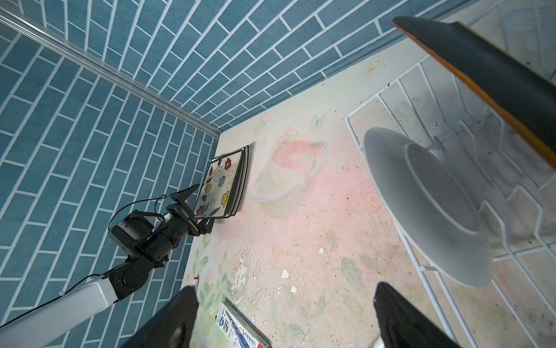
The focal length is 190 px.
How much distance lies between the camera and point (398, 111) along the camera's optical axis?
0.358m

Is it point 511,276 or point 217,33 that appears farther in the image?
point 217,33

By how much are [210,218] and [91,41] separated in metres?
0.582

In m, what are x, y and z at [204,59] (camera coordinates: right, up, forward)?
(-0.222, 0.327, 0.558)

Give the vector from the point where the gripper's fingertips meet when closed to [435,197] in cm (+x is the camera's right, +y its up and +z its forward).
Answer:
(14.4, 3.7, 8.9)

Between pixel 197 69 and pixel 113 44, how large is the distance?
0.765ft

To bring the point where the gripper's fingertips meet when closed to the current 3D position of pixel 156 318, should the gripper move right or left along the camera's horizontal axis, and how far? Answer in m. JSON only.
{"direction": "left", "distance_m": 0.041}

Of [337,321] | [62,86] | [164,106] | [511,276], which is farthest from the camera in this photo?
[164,106]

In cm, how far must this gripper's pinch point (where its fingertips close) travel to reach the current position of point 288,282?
34.4

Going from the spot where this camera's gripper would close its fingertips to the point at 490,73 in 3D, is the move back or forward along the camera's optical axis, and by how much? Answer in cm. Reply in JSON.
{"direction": "forward", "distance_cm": 2.1}

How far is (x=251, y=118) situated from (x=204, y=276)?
527 mm

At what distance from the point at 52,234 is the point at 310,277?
0.703 metres

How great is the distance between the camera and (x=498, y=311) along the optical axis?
8.41 inches

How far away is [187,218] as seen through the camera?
0.509 metres

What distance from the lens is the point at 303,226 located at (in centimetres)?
42.3

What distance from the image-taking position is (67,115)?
0.580 m

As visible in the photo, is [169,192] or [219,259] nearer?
[219,259]

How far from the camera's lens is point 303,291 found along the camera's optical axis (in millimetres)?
379

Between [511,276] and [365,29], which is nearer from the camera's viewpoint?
[511,276]

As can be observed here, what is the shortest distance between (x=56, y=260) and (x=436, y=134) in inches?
36.63

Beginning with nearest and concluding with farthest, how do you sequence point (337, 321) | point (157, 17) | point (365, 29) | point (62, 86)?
point (337, 321), point (365, 29), point (157, 17), point (62, 86)

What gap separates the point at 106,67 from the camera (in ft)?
2.091

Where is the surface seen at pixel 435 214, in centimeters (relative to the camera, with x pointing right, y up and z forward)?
(13.5, -2.7, 17.3)

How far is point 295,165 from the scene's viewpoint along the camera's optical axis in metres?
0.495

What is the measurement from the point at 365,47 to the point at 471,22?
0.185 m

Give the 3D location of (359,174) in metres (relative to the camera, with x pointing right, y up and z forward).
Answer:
(0.146, 0.014, 0.372)

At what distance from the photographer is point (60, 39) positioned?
1.861ft
